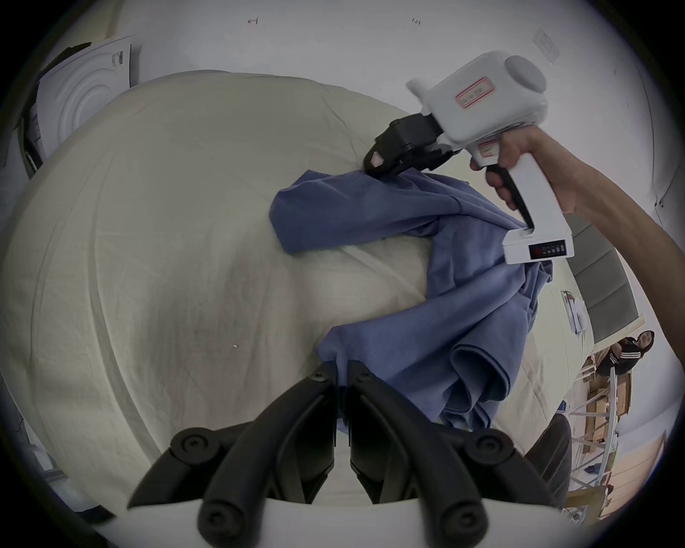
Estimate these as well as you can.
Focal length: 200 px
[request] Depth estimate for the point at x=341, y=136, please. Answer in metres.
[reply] I'd say 0.263 metres.
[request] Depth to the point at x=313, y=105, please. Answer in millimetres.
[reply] About 313 millimetres.
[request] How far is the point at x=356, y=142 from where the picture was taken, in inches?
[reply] Somewhere near 10.5 inches.
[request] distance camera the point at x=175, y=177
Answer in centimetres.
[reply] Around 13.9 centimetres.
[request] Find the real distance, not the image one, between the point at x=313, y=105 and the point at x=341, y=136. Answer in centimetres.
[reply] My estimate is 15.0 centimetres.
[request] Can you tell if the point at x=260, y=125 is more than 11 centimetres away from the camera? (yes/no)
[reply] yes
